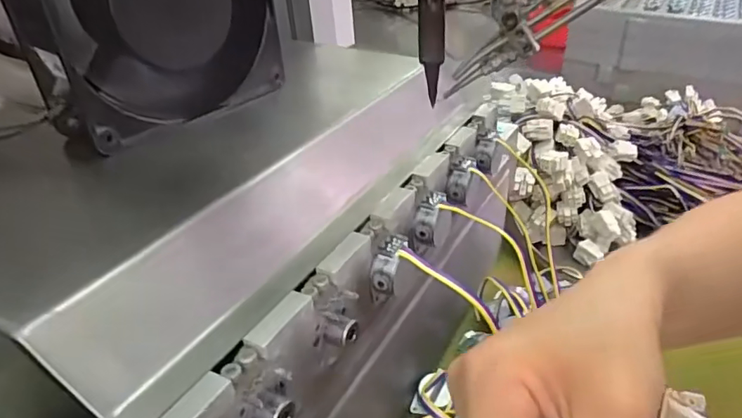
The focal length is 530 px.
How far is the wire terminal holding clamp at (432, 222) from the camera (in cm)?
28.5
